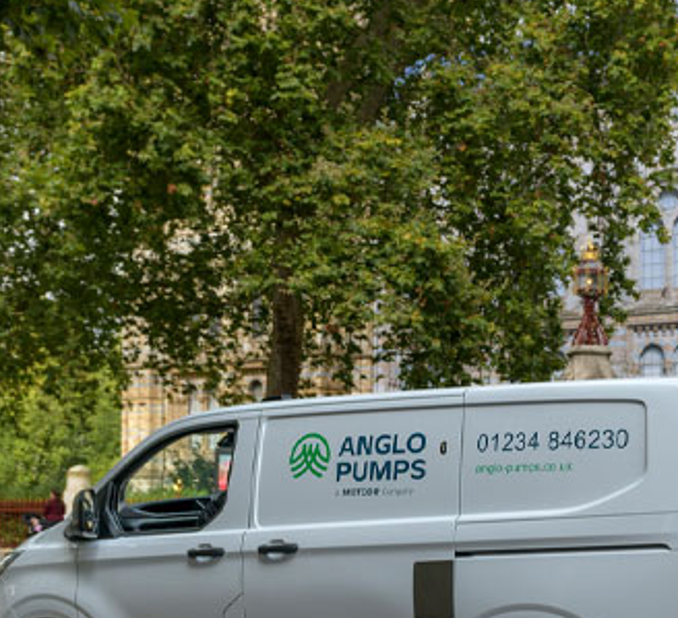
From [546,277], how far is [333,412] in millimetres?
19297

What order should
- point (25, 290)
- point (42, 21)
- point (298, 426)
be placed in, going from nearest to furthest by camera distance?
1. point (298, 426)
2. point (42, 21)
3. point (25, 290)

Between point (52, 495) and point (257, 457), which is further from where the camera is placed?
point (52, 495)

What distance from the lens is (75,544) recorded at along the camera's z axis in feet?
25.4

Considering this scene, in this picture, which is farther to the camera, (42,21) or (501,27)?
(501,27)

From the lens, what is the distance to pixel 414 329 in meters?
23.4

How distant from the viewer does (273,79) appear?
24.9 metres

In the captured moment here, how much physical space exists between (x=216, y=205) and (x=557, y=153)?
6967 millimetres

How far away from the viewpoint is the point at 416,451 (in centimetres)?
654

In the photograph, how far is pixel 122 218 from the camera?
26.4 meters

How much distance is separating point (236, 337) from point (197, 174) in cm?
910

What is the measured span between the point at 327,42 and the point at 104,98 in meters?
4.32

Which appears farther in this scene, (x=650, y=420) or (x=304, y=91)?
(x=304, y=91)

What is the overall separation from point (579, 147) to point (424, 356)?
15.5 ft

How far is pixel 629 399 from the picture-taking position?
597cm

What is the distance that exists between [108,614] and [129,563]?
316mm

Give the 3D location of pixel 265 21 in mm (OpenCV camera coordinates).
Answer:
(-1310, -5179, 24881)

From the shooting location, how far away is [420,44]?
26.2m

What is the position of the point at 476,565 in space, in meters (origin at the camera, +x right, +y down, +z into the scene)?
(0.64, 1.19, 6.19)

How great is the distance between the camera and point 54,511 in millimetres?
30554

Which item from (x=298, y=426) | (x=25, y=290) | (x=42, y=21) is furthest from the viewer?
(x=25, y=290)

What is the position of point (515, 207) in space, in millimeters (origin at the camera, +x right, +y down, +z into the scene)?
(3152, -1803, 24030)

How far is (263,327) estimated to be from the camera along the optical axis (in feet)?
104
